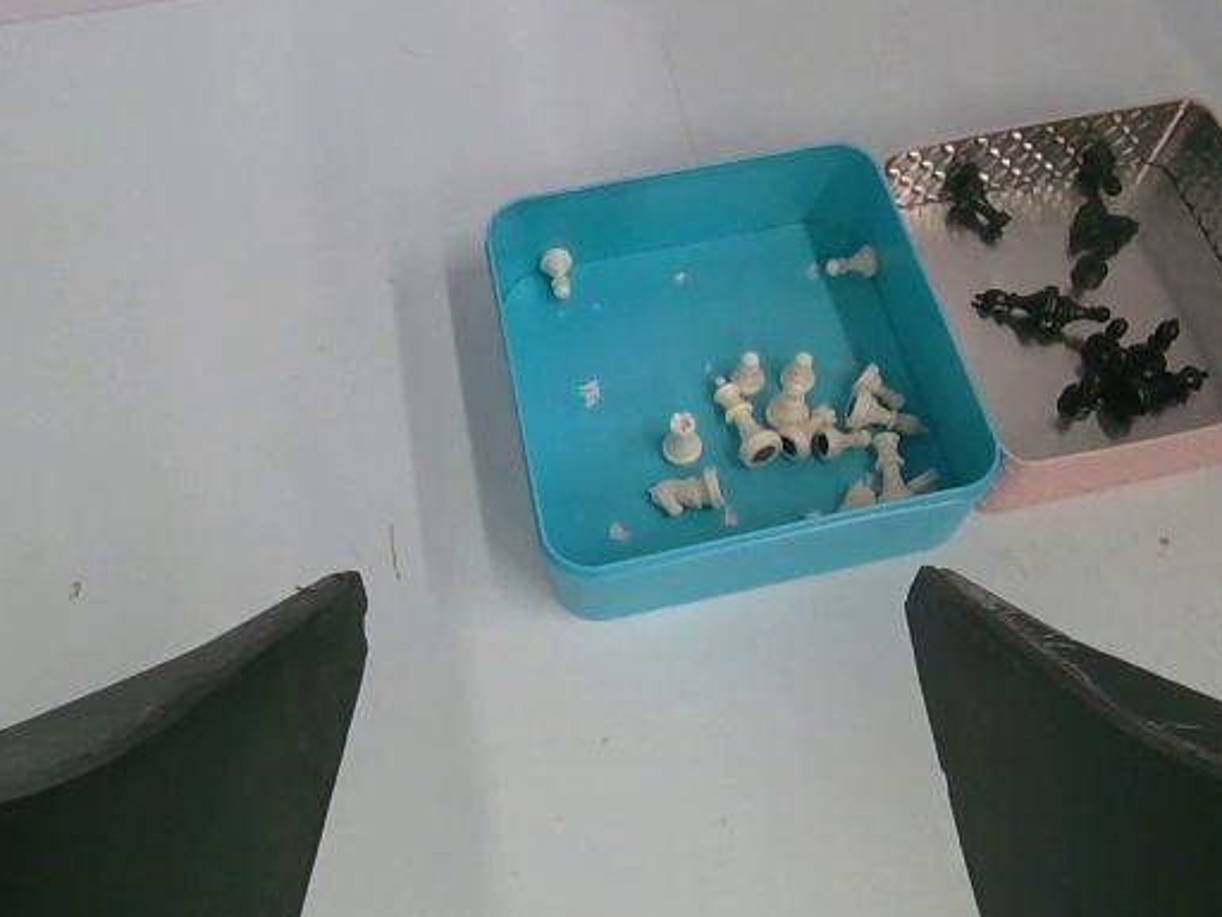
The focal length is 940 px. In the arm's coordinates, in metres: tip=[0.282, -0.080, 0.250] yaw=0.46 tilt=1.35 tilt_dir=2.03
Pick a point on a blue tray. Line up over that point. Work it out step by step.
Blue tray: pixel (698, 261)
Where the gripper would land: (662, 802)
Offset right in the image ≈ 0.021 m
Offset up in the image ≈ 0.259 m
Image right, in the arm's axes = (cos(yaw), sin(yaw)) = (cos(0.46), sin(0.46)) = (0.896, 0.444)
Image up, in the arm's axes = (-sin(yaw), cos(yaw)) = (-0.444, 0.896)
Move = offset right · image right + offset up · image up = 0.021 · (0.896, 0.444) + 0.259 · (-0.444, 0.896) = (-0.096, 0.241) m
New position = tip + move = (0.282, -0.080) + (-0.096, 0.241) = (0.186, 0.161) m
Length of the move = √((-0.096)² + 0.241²) = 0.259 m
Already lined up (within 0.02 m)? 0.259 ≥ 0.02, so no
